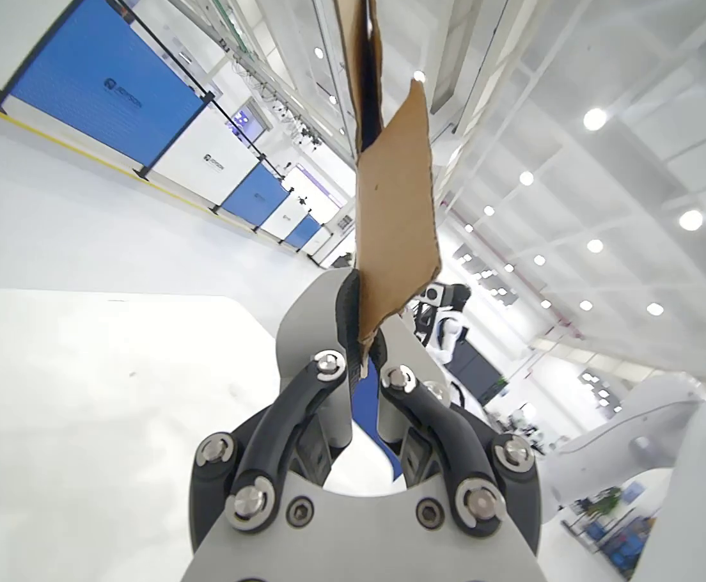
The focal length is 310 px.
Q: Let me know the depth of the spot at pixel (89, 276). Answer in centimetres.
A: about 151.3 centimetres
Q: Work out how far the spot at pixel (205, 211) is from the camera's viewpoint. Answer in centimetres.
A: about 421.4 centimetres
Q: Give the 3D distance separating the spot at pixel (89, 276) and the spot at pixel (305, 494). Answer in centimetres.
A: about 195.8 centimetres
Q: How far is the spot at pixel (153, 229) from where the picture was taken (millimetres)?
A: about 2538 millimetres
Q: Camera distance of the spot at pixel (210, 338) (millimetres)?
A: about 584 millimetres
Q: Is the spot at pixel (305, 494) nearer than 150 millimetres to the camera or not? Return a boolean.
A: true
